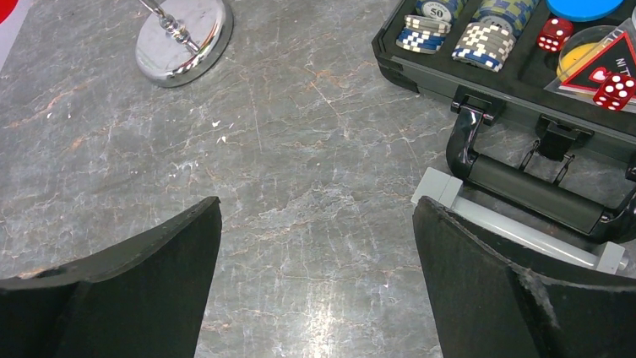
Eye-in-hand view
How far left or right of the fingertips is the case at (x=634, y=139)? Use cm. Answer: Right: 19.9 cm.
